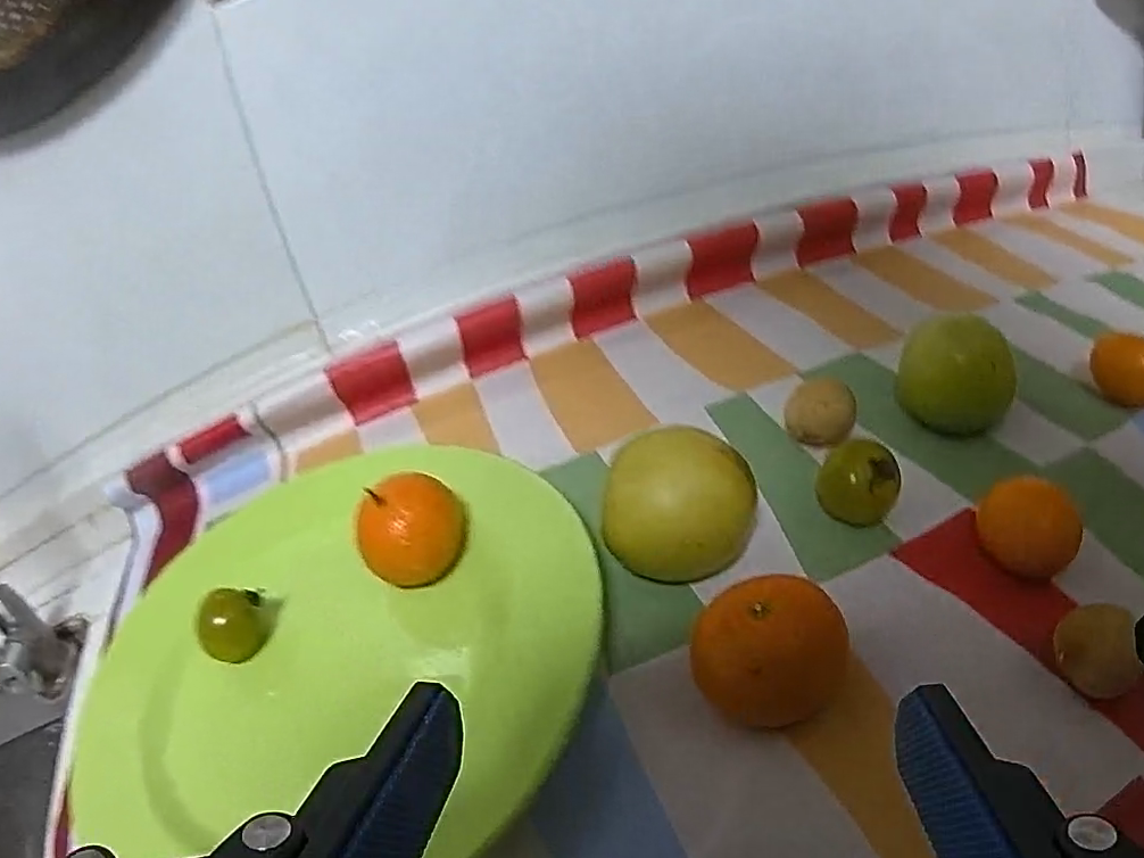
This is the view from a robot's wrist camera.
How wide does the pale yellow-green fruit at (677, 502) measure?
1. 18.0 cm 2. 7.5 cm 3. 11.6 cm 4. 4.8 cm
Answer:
4
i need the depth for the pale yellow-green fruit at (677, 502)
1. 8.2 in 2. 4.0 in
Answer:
1
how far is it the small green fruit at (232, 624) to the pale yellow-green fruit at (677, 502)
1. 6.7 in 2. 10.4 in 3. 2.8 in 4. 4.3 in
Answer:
1
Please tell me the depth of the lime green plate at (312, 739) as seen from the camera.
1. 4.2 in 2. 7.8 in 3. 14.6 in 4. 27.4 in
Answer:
2
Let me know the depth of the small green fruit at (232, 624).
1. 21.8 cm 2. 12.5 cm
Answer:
1
